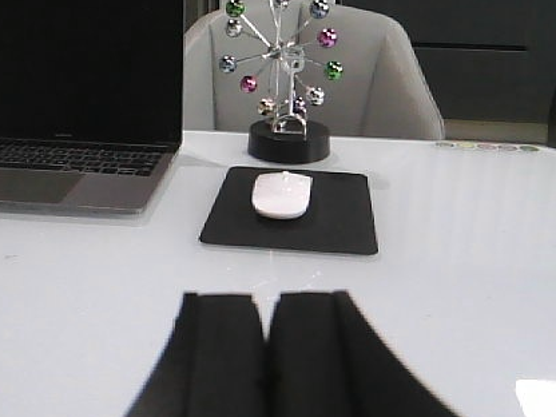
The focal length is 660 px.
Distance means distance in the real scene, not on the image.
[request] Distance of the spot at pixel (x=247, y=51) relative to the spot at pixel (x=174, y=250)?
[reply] Approx. 53.1 centimetres.
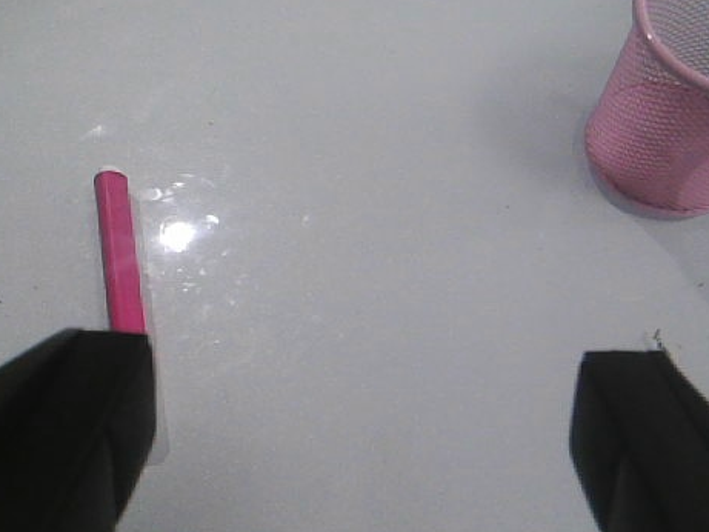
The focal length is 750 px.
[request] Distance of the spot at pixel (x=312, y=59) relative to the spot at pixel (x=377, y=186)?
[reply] Approx. 9.1 centimetres.
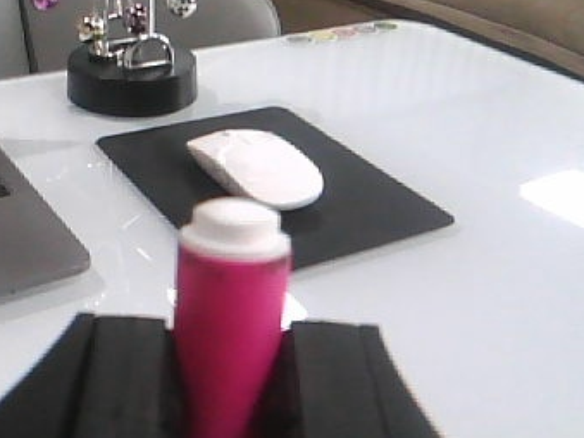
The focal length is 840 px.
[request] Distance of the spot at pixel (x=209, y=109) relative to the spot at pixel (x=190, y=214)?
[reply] Approx. 17.1 centimetres.
